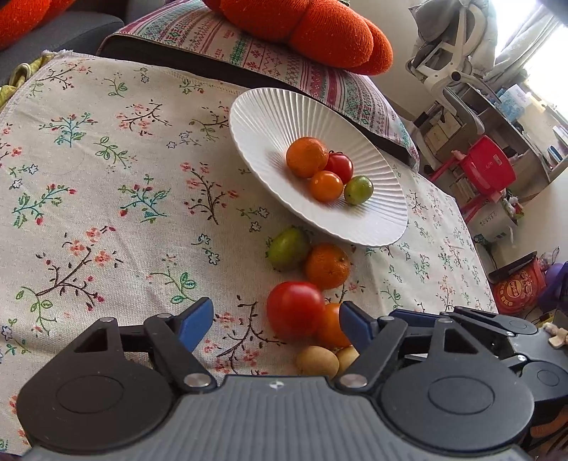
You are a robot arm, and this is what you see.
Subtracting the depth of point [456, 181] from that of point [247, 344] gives -139.8 cm.
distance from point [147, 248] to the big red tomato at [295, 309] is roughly 10.5 cm
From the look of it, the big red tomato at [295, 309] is 16.1 cm from the camera.
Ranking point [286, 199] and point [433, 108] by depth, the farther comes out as point [433, 108].
